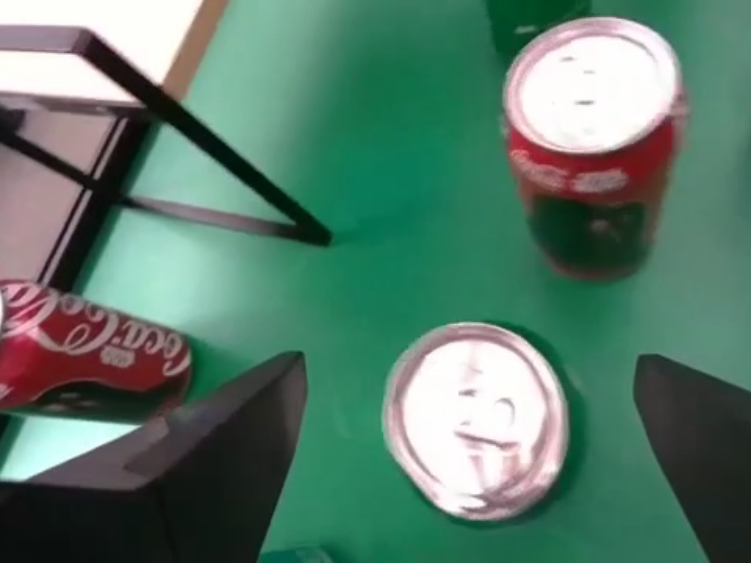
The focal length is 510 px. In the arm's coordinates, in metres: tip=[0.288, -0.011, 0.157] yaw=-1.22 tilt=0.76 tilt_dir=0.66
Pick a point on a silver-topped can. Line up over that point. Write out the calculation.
Silver-topped can: at (477, 415)
Where the gripper would land: (501, 402)
Offset right in the picture ~ -0.007 m
Offset up in the picture ~ -0.004 m
Picture right, in the arm's axes = (cos(yaw), sin(yaw)) = (cos(-1.22), sin(-1.22)) = (0.344, -0.939)
Picture up, in the arm's axes = (-sin(yaw), cos(yaw)) = (0.939, 0.344)
Move = offset right * picture right + offset up * picture up = -0.007 * (0.344, -0.939) + (-0.004) * (0.939, 0.344) = (-0.006, 0.005) m
Target = tip + move = (0.288, -0.011) + (-0.006, 0.005) = (0.282, -0.006) m
Distance to move = sqrt((-0.006)**2 + 0.005**2) = 0.008 m
Lined up before moving (within 0.02 m)? 0.008 < 0.02, so yes
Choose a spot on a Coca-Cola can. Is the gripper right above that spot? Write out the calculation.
Coca-Cola can: at (593, 141)
Where the gripper would land: (501, 402)
Offset right in the picture ~ 0.036 m
Offset up in the picture ~ 0.080 m
Picture right, in the arm's axes = (cos(yaw), sin(yaw)) = (cos(-1.22), sin(-1.22)) = (0.344, -0.939)
Picture up, in the arm's axes = (-sin(yaw), cos(yaw)) = (0.939, 0.344)
Move = offset right * picture right + offset up * picture up = 0.036 * (0.344, -0.939) + 0.080 * (0.939, 0.344) = (0.088, -0.006) m
Target = tip + move = (0.288, -0.011) + (0.088, -0.006) = (0.376, -0.017) m
Distance to move = sqrt(0.088**2 + (-0.006)**2) = 0.088 m
Lined up (within 0.02 m)? 0.088 >= 0.02, so no
